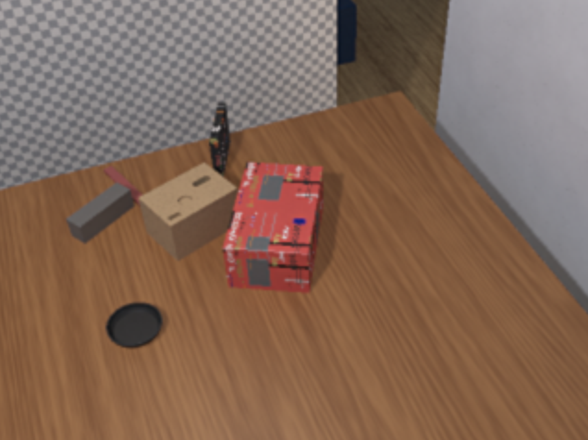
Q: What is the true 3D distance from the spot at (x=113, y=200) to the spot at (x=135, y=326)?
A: 21.2 centimetres
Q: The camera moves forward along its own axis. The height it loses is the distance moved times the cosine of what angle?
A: 46 deg
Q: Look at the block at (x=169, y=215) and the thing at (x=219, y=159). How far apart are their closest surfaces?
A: 3.7 centimetres
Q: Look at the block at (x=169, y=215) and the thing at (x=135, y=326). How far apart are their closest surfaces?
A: 9.0 centimetres
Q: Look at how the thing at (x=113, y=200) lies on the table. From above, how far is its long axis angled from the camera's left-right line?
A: 53 deg
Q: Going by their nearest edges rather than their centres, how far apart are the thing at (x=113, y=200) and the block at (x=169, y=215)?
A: 5.4 centimetres
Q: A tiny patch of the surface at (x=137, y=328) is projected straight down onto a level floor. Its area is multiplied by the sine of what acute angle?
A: 89 deg
